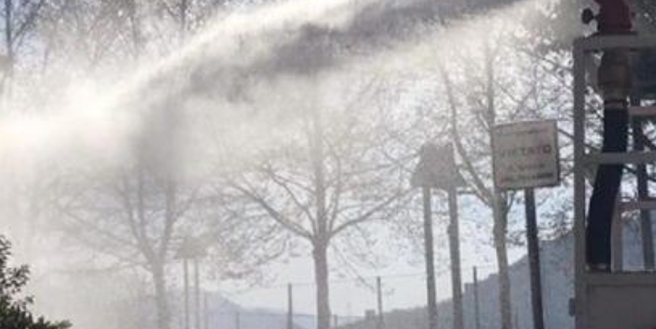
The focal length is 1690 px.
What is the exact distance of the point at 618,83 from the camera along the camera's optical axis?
5.42 meters

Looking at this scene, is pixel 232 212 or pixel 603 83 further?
pixel 232 212

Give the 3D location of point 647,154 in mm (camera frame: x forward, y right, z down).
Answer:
(5159, 979, -32)

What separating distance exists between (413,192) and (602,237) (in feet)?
77.7

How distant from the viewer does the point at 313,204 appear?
98.5ft

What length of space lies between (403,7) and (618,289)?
32.8ft

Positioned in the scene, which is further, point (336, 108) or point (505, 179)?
point (336, 108)

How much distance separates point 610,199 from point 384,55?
14974mm

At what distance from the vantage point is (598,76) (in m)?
5.47

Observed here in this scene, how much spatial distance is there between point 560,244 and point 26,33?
1272 cm

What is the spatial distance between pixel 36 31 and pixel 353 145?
8.31m

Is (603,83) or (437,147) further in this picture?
(437,147)

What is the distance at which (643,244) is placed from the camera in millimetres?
8017

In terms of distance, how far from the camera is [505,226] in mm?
27949

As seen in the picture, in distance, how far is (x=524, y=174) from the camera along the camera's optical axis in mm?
12592

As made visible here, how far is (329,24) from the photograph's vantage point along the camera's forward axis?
16.7 meters

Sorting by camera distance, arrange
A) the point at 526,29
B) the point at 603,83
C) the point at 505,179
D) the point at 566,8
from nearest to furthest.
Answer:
the point at 603,83, the point at 505,179, the point at 566,8, the point at 526,29

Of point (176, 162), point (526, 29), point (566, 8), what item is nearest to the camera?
point (566, 8)

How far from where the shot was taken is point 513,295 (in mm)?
32153

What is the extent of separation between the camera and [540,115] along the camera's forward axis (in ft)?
78.6

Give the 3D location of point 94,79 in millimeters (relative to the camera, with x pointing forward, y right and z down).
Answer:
(29826, -4103, -1488)

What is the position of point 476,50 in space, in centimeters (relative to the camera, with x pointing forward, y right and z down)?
(2610, 230, -176)

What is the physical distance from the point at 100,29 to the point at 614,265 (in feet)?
85.0
